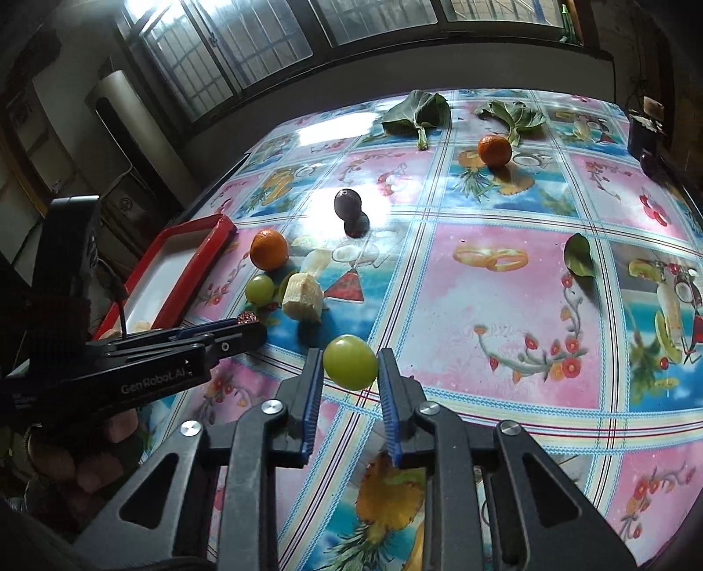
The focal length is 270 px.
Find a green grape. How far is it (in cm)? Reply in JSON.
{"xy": [350, 361], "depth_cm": 11.1}
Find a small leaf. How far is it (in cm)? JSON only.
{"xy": [579, 254], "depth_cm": 13.2}
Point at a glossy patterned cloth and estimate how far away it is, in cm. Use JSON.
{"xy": [505, 307], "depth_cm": 14.1}
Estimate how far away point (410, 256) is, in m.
0.191
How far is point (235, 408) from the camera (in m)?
0.163
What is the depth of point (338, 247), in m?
0.224
